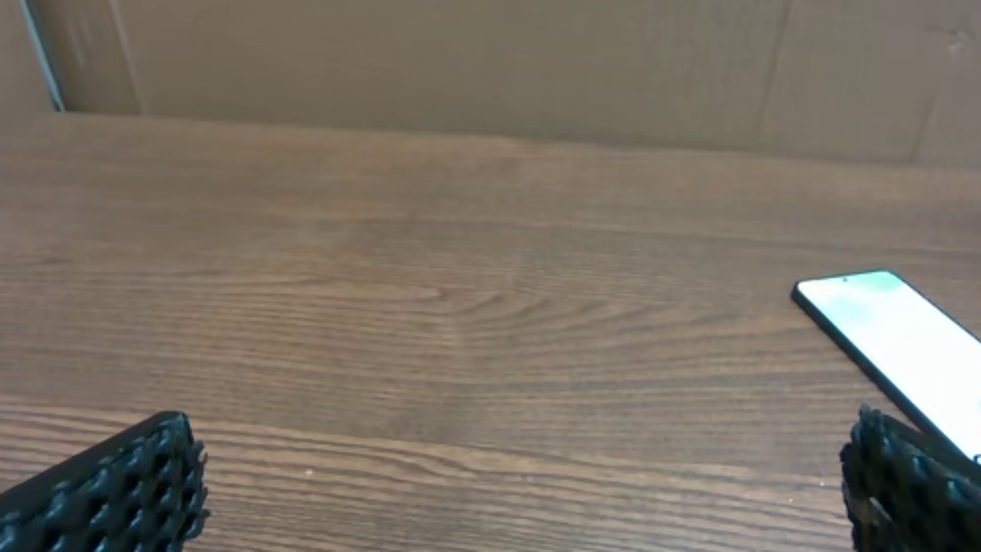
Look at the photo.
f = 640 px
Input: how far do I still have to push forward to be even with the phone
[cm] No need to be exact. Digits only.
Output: 18
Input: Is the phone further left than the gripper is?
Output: no
